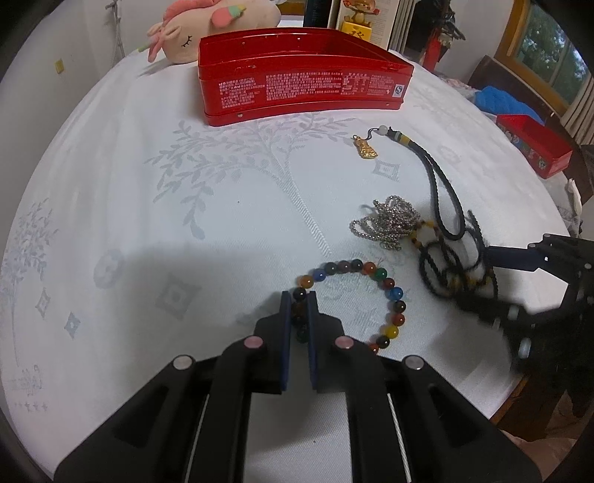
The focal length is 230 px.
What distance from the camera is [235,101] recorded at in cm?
18.1

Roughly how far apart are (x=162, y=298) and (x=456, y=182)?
270 millimetres

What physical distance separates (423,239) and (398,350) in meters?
0.082

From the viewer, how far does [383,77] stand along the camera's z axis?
7.70 inches

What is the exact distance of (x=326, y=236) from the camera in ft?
0.479

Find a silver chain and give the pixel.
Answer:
(393, 222)

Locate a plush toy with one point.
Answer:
(208, 22)

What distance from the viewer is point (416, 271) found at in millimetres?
138

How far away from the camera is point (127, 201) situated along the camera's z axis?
0.151m

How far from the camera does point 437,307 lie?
4.97 inches

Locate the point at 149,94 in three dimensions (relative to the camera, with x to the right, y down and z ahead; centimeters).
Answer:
(-23.9, -24.0, 24.8)

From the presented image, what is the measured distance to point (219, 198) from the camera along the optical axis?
0.155 m

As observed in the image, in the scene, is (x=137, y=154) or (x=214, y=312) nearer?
(x=214, y=312)

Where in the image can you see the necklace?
(438, 275)

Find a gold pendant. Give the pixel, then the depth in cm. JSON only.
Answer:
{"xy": [365, 148], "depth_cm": 19.1}

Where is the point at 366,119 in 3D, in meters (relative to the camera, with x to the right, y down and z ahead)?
(0.078, -0.142, 0.222)

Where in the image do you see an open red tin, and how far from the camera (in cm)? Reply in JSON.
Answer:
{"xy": [304, 88], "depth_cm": 19.1}

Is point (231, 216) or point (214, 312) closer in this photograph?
point (214, 312)

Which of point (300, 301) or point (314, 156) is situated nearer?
point (300, 301)

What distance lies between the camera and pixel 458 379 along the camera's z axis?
103 mm

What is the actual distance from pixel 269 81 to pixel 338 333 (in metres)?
0.212

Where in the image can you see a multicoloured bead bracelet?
[393,293]

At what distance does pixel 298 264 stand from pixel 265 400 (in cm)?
8.1
